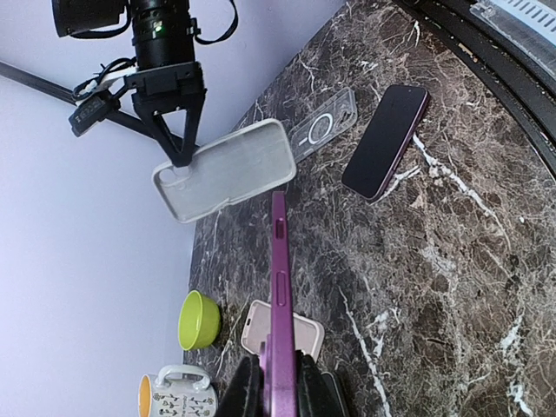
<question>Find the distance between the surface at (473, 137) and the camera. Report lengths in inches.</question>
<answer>9.1</answer>
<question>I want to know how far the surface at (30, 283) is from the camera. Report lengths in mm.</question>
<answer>491</answer>
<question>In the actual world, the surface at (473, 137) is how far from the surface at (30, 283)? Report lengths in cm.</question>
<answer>79.4</answer>
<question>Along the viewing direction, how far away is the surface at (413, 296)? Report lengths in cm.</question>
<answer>23.7</answer>
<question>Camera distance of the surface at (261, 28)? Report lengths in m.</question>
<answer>0.651</answer>
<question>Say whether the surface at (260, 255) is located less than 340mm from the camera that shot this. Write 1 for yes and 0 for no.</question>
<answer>0</answer>
